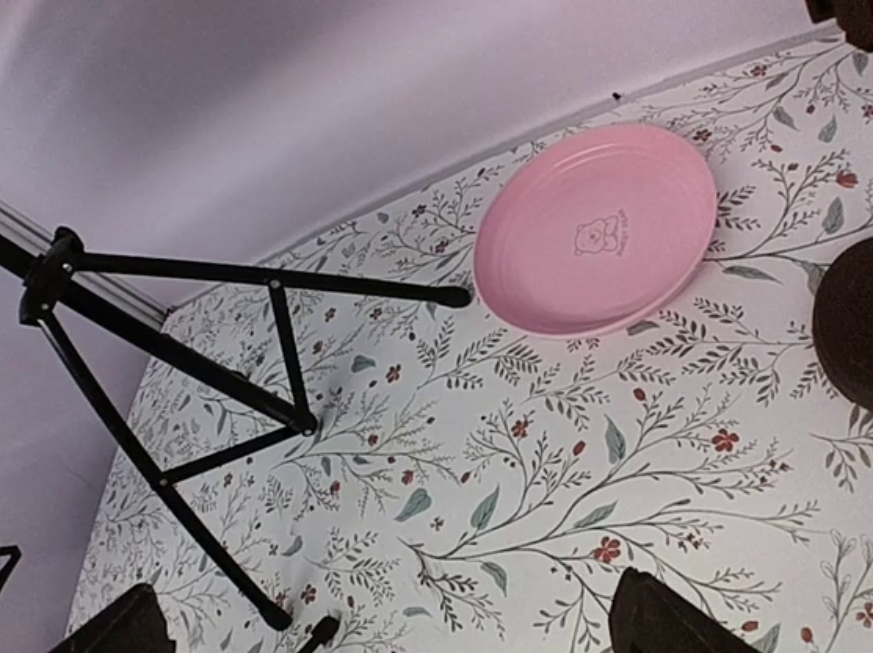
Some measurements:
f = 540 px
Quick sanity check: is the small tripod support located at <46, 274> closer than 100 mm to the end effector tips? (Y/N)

N

